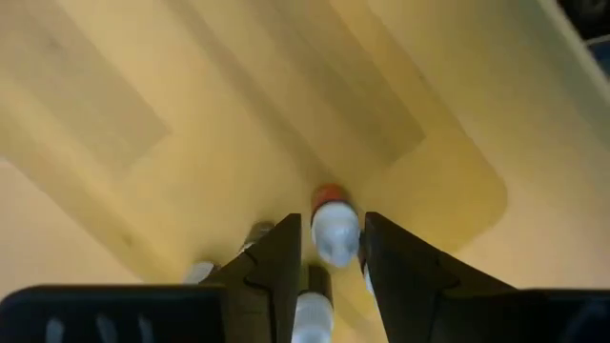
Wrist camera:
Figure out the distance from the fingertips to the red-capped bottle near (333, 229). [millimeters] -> 3 millimeters
